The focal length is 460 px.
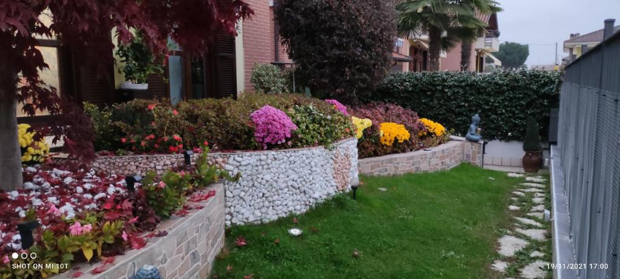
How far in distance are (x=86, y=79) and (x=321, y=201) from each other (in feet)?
13.3

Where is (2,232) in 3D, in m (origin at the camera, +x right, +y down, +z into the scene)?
(-2.23, 0.67, 3.35)

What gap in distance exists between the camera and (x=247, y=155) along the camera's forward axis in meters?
5.62

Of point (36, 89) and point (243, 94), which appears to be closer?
point (36, 89)

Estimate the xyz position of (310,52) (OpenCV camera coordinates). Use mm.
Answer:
(20, -1961, 10414)

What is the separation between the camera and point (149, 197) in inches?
156

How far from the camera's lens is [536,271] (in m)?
5.20

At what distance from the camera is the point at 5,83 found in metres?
3.95

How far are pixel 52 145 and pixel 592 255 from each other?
238 inches

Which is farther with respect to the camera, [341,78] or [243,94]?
[341,78]

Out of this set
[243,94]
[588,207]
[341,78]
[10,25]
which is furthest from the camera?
[341,78]

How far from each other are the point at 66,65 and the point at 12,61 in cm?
322

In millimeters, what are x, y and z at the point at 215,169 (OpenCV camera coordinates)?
(-1073, 336, 5242)

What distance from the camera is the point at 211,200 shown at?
187 inches

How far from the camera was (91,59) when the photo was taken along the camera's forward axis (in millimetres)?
4352

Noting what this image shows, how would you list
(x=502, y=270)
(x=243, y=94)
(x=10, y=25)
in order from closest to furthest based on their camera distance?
(x=10, y=25) < (x=502, y=270) < (x=243, y=94)

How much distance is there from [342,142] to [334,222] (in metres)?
1.56

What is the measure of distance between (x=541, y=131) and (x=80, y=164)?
460 inches

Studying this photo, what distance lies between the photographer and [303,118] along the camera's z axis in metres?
6.65

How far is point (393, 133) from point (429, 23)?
7840 millimetres

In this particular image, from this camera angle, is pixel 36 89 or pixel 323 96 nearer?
pixel 36 89

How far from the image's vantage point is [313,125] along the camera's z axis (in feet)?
21.9

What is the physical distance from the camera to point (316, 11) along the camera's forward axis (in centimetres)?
1002
